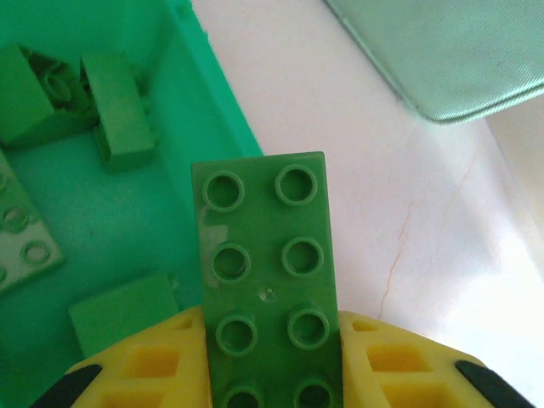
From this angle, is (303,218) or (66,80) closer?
(303,218)

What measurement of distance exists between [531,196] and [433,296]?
27.7cm

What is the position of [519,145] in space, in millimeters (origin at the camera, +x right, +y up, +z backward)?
(317, 74, -424)

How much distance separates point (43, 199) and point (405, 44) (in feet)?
0.87

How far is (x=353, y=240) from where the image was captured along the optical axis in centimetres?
24.7

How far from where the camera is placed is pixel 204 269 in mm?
79

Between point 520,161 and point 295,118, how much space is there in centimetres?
36.2

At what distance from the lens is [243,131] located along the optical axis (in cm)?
12.7

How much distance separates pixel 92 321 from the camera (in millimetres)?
128

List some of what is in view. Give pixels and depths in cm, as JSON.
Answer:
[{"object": "mint-green case", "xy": [442, 51], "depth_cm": 24.7}, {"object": "long green brick", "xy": [266, 272], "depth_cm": 7.9}, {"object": "green plastic bin", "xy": [208, 93], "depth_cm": 12.6}]

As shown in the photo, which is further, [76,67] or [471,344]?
[471,344]

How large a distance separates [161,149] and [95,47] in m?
0.06

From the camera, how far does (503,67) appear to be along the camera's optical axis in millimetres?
234

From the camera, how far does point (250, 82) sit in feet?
0.74

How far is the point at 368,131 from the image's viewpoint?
27.5cm

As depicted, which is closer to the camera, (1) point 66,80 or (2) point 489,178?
(1) point 66,80

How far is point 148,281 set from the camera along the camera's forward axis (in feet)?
0.46

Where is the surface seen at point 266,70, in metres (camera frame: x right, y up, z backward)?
(-0.004, 0.093, -0.235)
